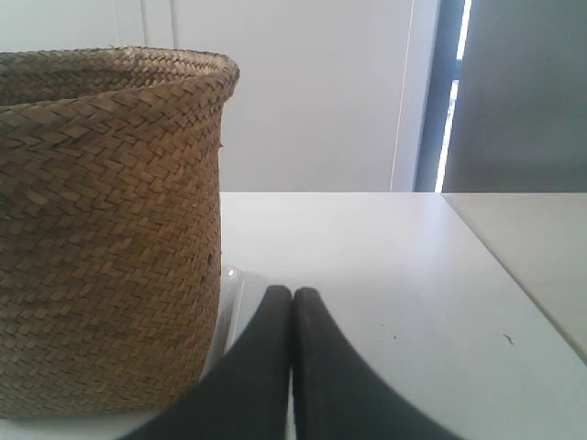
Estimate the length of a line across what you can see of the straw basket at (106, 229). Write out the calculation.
Real size ~ 29.8 cm
Edges: (119, 48), (119, 412)
Size in the image = 412 - 48 = 364 px
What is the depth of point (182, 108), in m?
0.245
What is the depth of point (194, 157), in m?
0.281
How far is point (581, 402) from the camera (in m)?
0.338
